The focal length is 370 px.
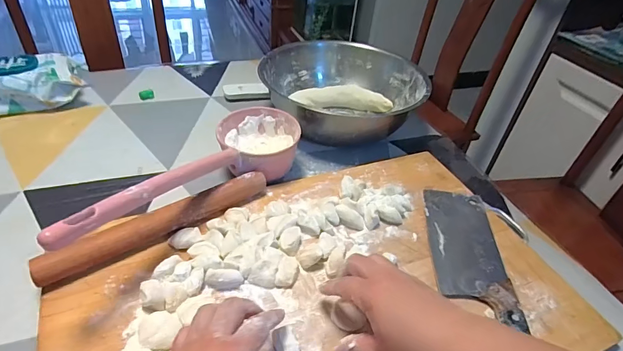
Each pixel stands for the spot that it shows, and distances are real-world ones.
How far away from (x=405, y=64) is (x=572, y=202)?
2.464 ft

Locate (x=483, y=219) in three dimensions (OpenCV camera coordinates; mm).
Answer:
(240, 62, 523)

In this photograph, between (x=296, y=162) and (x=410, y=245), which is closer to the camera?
(x=410, y=245)

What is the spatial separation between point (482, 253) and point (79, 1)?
3.965 ft

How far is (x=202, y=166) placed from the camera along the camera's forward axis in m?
0.433

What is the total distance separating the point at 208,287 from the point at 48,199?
0.276 m

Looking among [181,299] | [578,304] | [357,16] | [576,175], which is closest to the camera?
[181,299]

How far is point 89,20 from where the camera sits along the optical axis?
3.568 feet

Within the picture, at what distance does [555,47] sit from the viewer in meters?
1.184

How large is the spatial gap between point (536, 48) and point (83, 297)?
1396mm

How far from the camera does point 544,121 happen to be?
4.193 ft

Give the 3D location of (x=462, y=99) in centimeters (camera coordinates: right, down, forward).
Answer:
(54.9, -27.6, 136.2)

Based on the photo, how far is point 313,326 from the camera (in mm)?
382

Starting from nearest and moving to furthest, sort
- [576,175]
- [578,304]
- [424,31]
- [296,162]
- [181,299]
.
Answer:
[181,299], [578,304], [296,162], [576,175], [424,31]

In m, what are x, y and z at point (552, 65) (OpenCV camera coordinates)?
(0.778, -0.355, 1.208)

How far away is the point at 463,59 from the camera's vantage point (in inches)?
52.26

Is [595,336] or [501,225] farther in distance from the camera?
[501,225]

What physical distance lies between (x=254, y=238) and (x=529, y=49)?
1223 millimetres

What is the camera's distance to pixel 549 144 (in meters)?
1.283

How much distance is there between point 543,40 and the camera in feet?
3.931

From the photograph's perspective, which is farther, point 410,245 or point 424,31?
point 424,31

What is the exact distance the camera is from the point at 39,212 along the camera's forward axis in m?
0.482

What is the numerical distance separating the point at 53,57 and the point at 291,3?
195.8 cm
